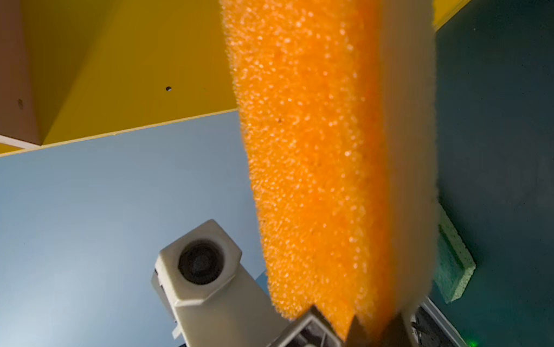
Q1. Please determine how far apart the surface at [330, 190] and the surface at [303, 115] are. Roughly is fine.
A1. 2 cm

Q2. Find out if the surface at [300, 273] is farther than 20 cm from the camera
(Y/N)
A2. N

Q3. Is the distance from the camera to the surface at [532, 99] smaller than the distance from the camera to the surface at [330, 190]? (Y/N)
A3. N

Q4. Measure how far the surface at [532, 99] and the surface at [300, 273] are from each other. Roughly is fine.
A4. 22 cm

Q5. What's nearer the camera in this picture, the surface at [303, 115] or the surface at [175, 202]?
A5. the surface at [303, 115]

